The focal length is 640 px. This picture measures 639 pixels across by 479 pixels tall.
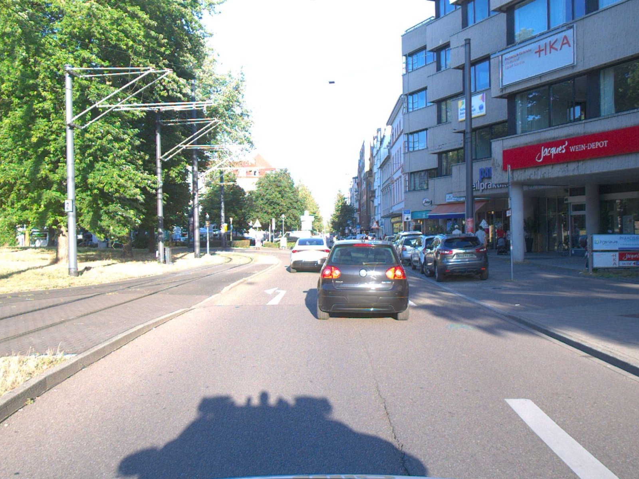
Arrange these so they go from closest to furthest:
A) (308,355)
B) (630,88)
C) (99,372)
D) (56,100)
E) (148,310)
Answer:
(99,372), (308,355), (148,310), (56,100), (630,88)

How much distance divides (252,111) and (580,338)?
2389 inches

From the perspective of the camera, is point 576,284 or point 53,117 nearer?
point 576,284

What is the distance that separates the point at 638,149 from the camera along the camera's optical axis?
76.9 ft

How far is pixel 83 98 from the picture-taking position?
2500 centimetres

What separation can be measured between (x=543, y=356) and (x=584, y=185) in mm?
26728

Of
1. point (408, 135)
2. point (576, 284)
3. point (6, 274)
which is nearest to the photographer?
point (576, 284)

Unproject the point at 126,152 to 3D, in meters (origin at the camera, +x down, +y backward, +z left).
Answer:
(-3.83, -29.54, 8.87)

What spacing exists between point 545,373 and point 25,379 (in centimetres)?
565

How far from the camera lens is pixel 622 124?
79.3 feet

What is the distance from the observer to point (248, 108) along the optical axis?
213 feet

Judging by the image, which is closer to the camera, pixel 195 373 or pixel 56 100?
pixel 195 373

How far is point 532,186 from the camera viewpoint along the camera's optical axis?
113 ft

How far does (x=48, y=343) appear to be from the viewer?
8.93m

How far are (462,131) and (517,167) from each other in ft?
39.4

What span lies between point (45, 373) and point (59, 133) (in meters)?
21.3

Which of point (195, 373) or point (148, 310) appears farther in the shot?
point (148, 310)

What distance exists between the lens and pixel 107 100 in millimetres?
25933

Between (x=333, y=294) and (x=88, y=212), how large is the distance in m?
17.8

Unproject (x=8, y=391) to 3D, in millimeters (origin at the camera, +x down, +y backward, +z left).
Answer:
(1352, -5981, 2903)

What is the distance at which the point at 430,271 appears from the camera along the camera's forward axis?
82.8ft

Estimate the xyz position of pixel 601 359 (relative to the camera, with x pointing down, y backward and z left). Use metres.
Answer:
(1.46, -8.31, -3.60)

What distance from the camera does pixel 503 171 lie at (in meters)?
29.9
